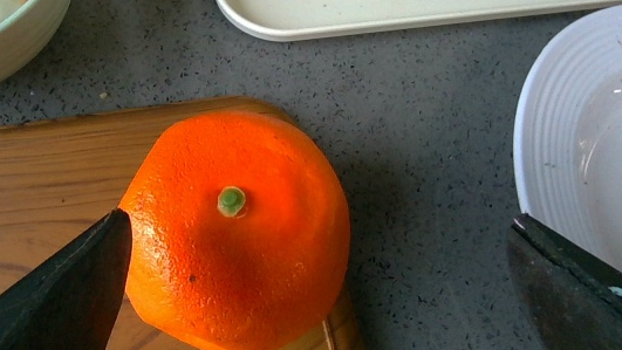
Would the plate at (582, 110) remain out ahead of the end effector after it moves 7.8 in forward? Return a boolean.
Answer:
false
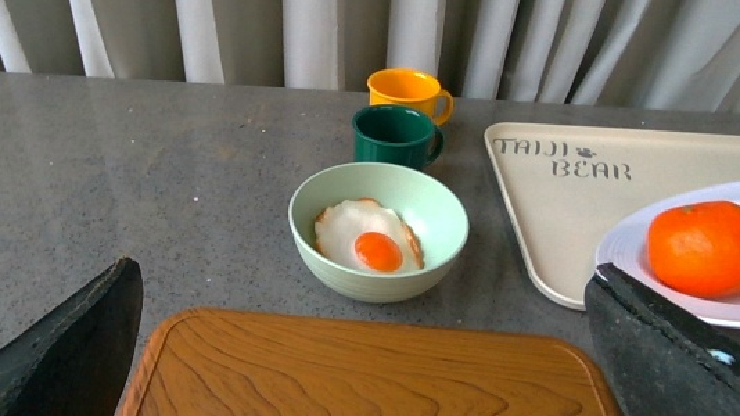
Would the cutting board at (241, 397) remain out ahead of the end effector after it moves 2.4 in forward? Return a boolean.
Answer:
true
